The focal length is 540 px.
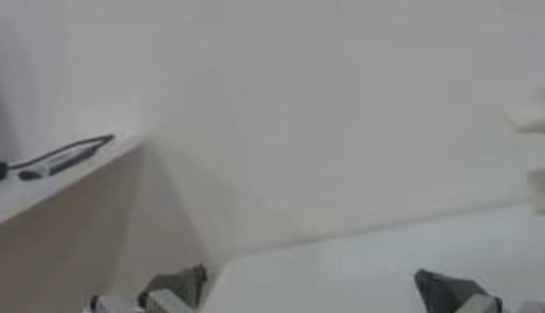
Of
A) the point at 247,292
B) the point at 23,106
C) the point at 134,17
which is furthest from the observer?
the point at 23,106

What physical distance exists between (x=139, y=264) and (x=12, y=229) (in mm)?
208

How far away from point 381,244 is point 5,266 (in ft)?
1.939

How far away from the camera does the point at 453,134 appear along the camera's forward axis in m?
0.710

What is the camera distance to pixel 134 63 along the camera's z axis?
0.765 m

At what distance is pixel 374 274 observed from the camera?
629mm

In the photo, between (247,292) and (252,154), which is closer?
(247,292)

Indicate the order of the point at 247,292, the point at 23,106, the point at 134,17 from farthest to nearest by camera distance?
the point at 23,106, the point at 134,17, the point at 247,292

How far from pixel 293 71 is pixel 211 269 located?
31.7 cm

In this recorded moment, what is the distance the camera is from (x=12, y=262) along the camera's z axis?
86.9 centimetres

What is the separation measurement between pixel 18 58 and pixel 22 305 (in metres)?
0.392

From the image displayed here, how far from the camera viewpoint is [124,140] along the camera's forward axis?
733 mm

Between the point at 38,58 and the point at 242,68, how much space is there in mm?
302

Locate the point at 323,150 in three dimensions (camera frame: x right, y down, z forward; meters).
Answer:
(0.071, -0.008, 0.745)

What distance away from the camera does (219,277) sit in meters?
0.743

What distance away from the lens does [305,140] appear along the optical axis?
2.451ft

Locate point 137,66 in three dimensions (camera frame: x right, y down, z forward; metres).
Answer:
(-0.189, -0.126, 0.766)

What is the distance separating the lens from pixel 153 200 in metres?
0.806

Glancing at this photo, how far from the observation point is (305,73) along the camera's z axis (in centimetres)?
72.7

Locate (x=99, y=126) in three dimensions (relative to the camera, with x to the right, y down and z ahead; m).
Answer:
(-0.251, -0.044, 0.795)

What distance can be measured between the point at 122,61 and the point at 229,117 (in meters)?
0.171
